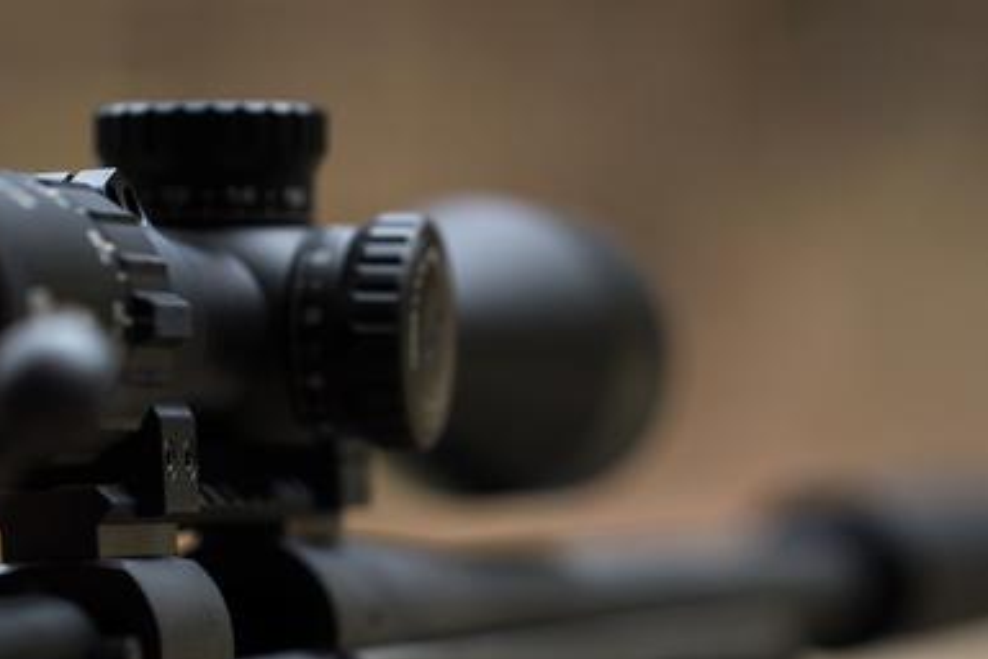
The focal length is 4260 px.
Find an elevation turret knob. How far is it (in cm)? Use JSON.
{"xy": [217, 158], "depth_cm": 67.0}
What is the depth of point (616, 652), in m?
0.822
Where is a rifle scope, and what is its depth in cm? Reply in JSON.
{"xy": [196, 305], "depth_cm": 63.0}
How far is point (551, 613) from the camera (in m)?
0.789
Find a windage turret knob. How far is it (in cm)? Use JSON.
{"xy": [397, 333], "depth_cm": 65.6}
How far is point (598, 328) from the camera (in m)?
0.825
